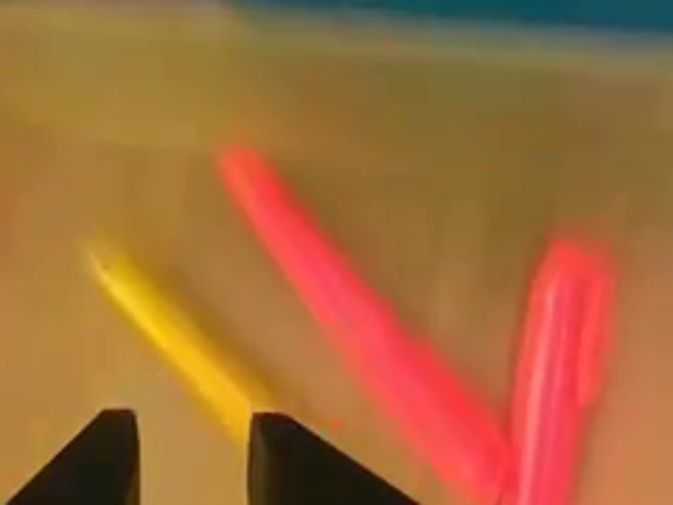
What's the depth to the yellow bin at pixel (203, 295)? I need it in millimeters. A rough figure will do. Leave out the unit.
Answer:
199
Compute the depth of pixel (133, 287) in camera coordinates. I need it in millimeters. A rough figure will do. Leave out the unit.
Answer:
197
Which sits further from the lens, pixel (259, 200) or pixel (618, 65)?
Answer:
pixel (259, 200)
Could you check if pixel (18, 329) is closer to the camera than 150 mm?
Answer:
No.
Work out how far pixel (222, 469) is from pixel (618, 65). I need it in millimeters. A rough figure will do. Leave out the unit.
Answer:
111
